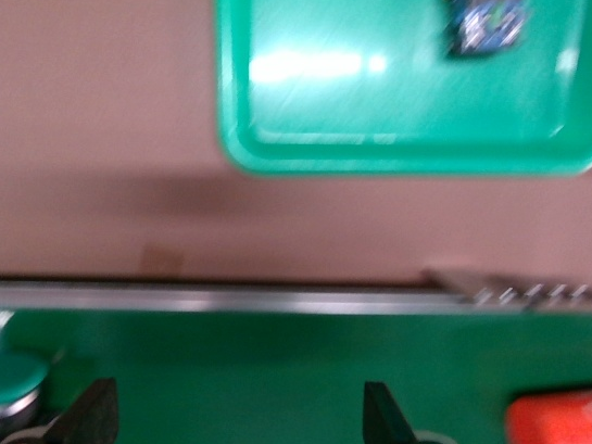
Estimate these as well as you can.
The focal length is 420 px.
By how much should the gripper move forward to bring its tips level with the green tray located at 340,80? 12.6 centimetres
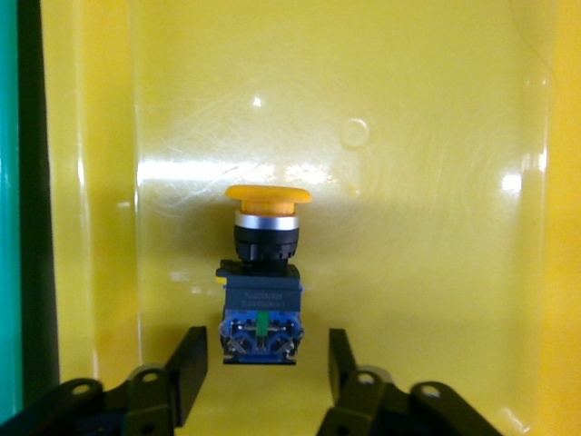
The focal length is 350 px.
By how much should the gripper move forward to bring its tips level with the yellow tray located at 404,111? 3.1 centimetres
